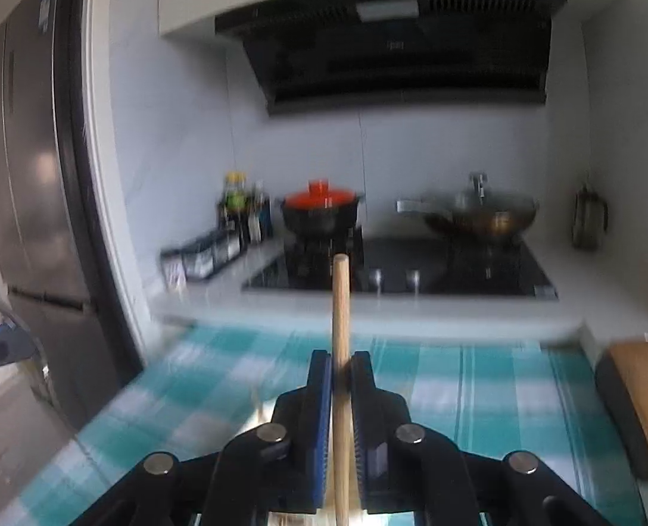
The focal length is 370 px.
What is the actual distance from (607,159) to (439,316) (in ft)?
2.411

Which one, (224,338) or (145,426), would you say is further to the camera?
(224,338)

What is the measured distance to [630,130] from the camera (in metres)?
0.639

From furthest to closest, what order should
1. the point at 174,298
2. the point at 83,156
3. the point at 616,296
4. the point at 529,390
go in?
1. the point at 174,298
2. the point at 83,156
3. the point at 616,296
4. the point at 529,390

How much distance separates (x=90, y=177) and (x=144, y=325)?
407mm

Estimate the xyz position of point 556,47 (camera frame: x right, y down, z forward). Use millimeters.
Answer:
(737, -696, 844)

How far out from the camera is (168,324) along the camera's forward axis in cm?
92.1

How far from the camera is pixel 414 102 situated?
1.007 m

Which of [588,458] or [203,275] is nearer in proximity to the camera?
[588,458]

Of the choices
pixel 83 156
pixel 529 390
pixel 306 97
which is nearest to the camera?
pixel 529 390

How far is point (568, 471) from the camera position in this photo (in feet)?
1.132

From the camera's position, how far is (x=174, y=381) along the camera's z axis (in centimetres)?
65.1

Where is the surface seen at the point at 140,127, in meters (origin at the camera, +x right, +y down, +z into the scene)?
(-0.490, -0.359, 0.836)

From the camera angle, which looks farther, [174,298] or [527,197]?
[527,197]

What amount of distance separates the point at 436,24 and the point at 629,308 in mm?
841

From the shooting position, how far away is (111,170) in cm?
75.5

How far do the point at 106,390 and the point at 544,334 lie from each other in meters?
1.294

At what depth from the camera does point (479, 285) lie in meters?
0.783

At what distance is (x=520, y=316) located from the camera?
635 millimetres

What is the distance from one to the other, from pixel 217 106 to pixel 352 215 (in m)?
0.647

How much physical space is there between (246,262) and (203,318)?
28.4cm

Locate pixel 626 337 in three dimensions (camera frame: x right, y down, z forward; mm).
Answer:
(548, 137, 488)

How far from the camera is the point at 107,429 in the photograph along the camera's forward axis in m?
0.514
